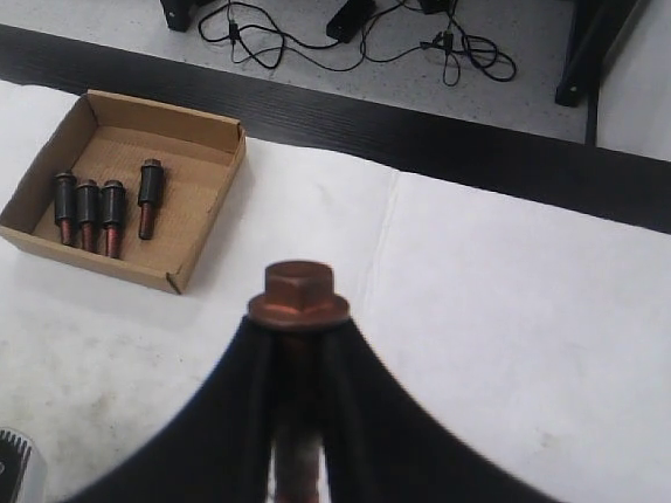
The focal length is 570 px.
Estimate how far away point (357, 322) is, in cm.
44.2
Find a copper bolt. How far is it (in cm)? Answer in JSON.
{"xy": [297, 294], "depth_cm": 10.9}
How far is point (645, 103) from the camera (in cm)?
106.9
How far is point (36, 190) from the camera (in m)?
0.496
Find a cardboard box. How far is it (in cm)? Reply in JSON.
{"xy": [206, 208], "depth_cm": 50.2}
